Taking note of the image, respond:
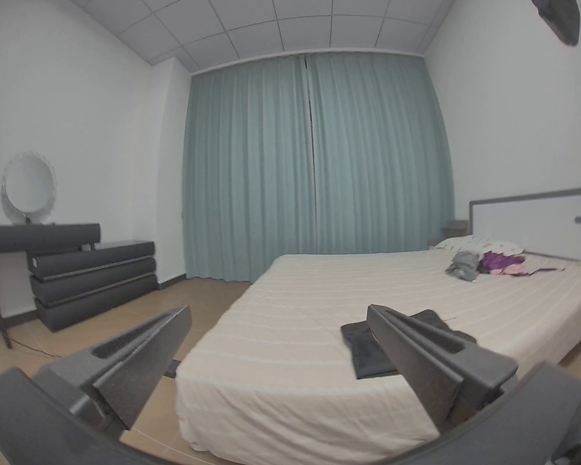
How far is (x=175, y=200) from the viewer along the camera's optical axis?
6.704ft

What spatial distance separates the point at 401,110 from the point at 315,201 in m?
1.52

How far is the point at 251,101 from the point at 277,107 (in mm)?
355

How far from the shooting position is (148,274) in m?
1.70

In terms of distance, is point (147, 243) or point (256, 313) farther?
point (147, 243)

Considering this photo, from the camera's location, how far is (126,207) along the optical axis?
67.39 inches

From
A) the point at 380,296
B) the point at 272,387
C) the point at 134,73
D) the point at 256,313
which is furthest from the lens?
the point at 134,73

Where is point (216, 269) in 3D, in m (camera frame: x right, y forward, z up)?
(-0.888, 2.198, -0.460)

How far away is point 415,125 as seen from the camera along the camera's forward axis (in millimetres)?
1806

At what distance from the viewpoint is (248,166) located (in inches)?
80.95

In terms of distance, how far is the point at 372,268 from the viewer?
3.983 feet

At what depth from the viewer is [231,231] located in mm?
2142

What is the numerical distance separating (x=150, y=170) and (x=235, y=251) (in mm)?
1329

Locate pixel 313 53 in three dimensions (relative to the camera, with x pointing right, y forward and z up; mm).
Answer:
(334, 1837, 2271)

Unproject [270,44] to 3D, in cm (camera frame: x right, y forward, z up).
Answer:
(-21.4, 168.7, 228.9)

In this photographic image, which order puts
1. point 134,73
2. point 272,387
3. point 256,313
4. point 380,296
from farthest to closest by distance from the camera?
point 134,73
point 380,296
point 256,313
point 272,387

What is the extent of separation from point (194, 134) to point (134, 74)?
114.7 centimetres

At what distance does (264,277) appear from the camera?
3.598 feet

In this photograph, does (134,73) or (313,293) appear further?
(134,73)

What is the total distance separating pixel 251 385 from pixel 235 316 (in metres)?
0.30

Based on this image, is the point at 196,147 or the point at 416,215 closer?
the point at 416,215

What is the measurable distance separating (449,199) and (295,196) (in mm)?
1828

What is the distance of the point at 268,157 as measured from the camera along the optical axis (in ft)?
6.63
